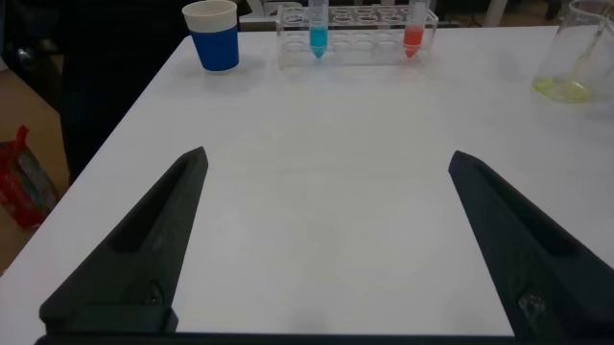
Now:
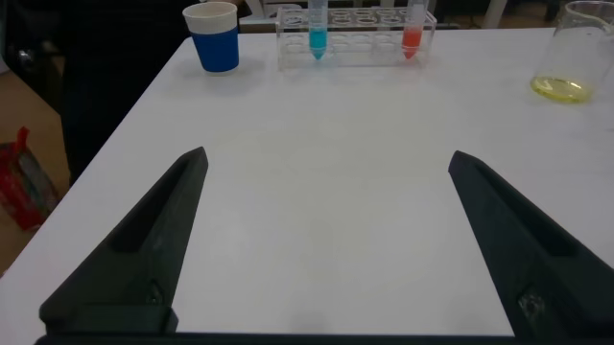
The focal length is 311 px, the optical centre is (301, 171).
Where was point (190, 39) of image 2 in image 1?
[189, 38]
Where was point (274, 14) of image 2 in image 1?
[275, 12]
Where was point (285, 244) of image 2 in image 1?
[285, 244]
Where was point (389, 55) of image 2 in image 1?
[390, 53]
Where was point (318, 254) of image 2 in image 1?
[318, 254]
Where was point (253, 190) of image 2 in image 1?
[253, 189]
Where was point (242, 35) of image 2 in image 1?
[242, 34]
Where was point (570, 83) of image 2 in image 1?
[572, 83]
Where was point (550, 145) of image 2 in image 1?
[552, 144]
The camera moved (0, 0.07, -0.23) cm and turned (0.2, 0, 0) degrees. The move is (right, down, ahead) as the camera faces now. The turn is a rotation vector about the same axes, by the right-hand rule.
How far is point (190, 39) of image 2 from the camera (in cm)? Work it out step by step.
Match in image 1: (189, 38)
Lens distortion: small
Corrected for the turn = (189, 38) rotated by (-0.2, 0, 0) degrees = (189, 39)
Shift in x = 189 - 190 = -1 px, too small to triangulate
Depth by eye ≈ 59.5 cm
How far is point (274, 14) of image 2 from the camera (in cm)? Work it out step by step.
Match in image 1: (275, 12)
Lens distortion: small
Corrected for the turn = (275, 12) rotated by (-0.2, 0, 0) degrees = (275, 13)
Shift in x = 275 - 274 = 1 px, too small to triangulate
Depth by eye ≈ 207.7 cm
